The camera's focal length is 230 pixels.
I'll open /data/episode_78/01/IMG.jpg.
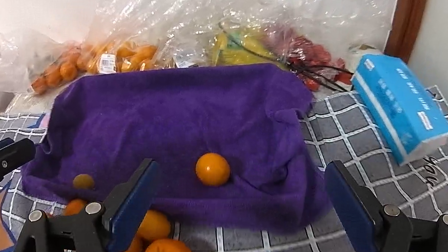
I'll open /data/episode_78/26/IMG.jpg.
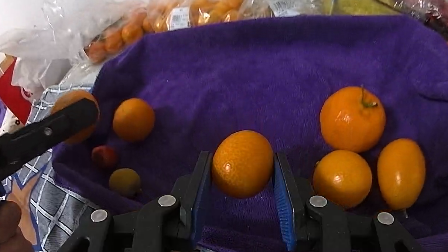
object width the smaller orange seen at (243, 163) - 30 millimeters.
